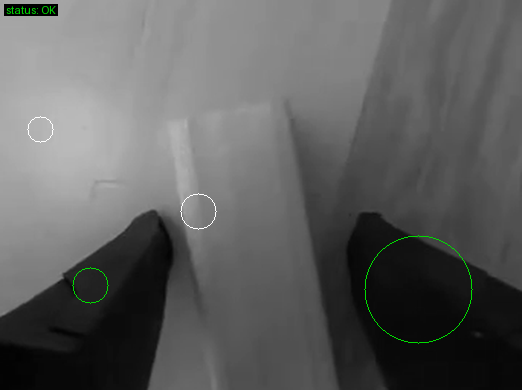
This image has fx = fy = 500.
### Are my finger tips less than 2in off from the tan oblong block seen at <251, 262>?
yep

